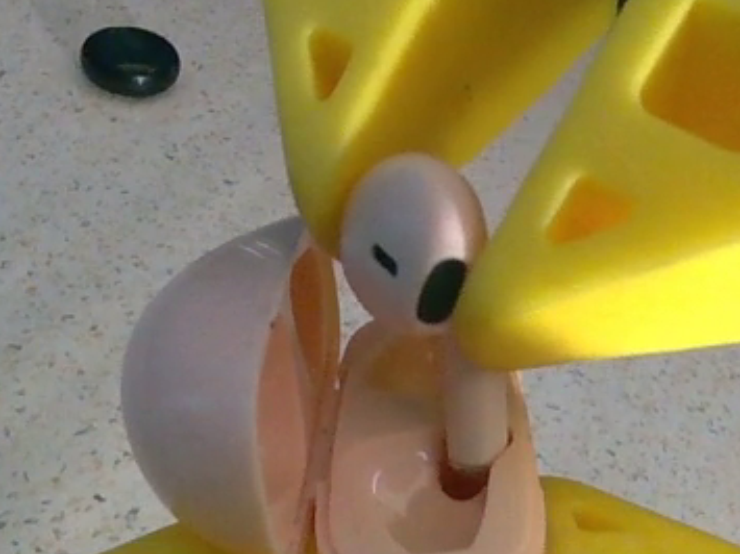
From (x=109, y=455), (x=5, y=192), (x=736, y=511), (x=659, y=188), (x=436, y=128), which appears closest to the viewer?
(x=659, y=188)

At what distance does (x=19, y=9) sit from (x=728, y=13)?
0.472 metres

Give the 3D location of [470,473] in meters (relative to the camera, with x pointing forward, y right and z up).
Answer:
(0.076, 0.009, -0.018)

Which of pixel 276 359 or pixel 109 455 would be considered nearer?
pixel 276 359

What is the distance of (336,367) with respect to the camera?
0.092 m

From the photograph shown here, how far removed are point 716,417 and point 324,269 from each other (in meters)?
0.322

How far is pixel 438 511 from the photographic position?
7.3cm

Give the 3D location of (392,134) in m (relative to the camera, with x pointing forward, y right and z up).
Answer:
(0.076, 0.002, 0.013)

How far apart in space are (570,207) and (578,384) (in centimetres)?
30.9

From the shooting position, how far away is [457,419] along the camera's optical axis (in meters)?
0.074

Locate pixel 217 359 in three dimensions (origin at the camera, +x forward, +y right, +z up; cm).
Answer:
(6.5, -1.2, -0.6)

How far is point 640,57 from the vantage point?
0.059m

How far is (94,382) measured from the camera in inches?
11.73

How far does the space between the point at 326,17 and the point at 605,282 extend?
0.034 meters

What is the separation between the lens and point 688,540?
0.231 feet

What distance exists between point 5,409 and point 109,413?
33 millimetres

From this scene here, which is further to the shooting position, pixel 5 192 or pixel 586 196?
pixel 5 192

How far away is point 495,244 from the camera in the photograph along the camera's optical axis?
6.3cm

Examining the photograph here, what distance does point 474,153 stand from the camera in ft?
0.308

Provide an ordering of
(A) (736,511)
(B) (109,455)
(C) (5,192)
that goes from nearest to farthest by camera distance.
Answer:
1. (B) (109,455)
2. (A) (736,511)
3. (C) (5,192)

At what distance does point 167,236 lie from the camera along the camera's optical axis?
0.358 metres

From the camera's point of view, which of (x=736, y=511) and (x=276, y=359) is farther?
(x=736, y=511)
